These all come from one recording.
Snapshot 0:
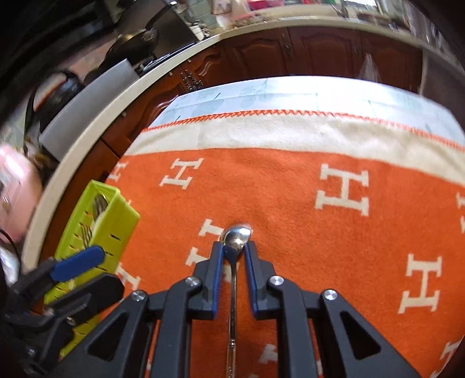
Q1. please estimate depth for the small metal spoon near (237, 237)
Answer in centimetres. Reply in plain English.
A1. The camera is 13.4 centimeters from the small metal spoon near (237, 237).

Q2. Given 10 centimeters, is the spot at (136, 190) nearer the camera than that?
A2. no

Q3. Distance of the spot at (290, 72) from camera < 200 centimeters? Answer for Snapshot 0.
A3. yes

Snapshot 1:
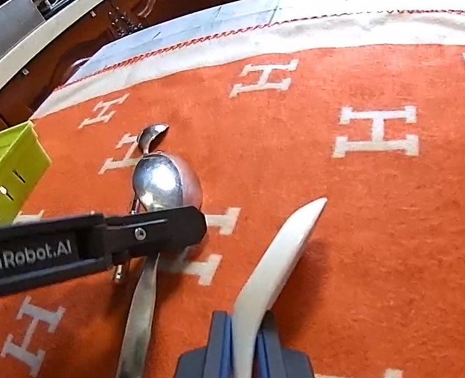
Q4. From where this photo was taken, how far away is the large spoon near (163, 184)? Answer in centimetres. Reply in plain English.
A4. Maybe 18.1 centimeters.

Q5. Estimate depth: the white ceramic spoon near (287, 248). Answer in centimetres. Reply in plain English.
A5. 11.8 centimeters, roughly.

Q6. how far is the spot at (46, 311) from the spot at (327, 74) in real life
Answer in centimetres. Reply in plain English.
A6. I get 24.2 centimeters.

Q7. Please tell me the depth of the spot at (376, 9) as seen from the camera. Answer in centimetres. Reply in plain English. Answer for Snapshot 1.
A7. Close to 29.9 centimeters.

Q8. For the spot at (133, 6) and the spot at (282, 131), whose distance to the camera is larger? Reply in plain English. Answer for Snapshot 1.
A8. The spot at (133, 6), it's more distant.

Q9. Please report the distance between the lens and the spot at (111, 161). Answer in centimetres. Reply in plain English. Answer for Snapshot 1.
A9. That's 26.3 centimeters.

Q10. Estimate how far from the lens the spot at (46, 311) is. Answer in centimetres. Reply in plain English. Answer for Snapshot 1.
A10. Maybe 18.3 centimeters.

